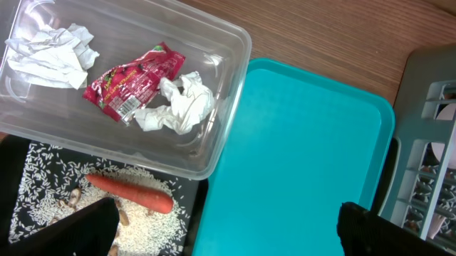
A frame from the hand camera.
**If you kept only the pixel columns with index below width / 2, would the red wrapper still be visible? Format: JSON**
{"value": "yes"}

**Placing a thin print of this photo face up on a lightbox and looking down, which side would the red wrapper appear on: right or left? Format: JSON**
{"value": "left"}

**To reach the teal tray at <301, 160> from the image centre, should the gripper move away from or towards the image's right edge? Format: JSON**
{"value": "towards"}

